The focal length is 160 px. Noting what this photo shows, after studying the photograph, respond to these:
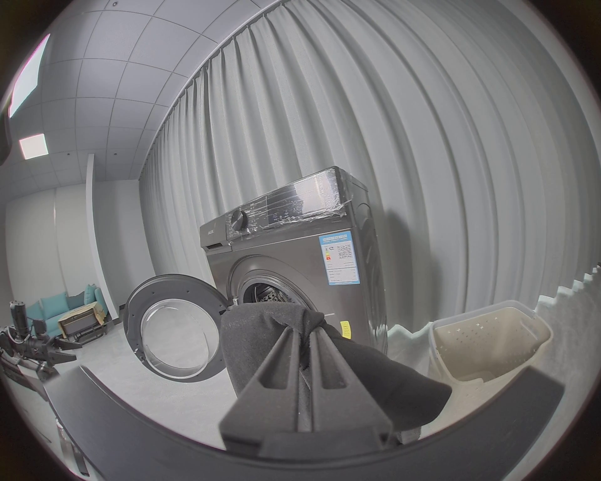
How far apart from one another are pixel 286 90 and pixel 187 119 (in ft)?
4.920

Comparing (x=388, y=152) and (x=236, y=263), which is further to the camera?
(x=388, y=152)

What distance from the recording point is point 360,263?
0.312 m

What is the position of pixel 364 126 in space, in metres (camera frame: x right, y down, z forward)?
(0.333, -0.594, 0.716)

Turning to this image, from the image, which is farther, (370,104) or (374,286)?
(370,104)

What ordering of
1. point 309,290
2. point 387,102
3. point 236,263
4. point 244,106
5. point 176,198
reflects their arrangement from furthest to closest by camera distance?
point 176,198, point 244,106, point 387,102, point 236,263, point 309,290

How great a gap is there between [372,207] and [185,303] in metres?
0.905

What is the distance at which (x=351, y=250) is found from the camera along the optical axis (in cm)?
30.9

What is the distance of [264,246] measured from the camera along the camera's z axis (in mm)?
419

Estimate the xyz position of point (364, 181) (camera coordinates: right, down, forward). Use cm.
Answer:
(31.4, -28.8, 74.8)

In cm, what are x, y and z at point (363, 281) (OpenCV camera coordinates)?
(12.9, 8.6, 31.8)

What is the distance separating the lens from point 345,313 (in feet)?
1.121

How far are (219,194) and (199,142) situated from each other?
26.40 inches

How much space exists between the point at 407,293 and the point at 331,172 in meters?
0.776

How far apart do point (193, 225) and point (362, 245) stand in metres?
1.770

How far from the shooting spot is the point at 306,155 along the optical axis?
0.859m

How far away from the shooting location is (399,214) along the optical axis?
0.702 meters

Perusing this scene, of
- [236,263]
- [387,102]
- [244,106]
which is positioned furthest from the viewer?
[244,106]

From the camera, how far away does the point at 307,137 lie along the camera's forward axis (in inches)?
31.94

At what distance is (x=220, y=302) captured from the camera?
53.5cm

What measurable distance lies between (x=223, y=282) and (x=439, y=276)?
102.4 cm

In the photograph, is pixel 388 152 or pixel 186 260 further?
pixel 186 260

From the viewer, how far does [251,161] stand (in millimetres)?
1066
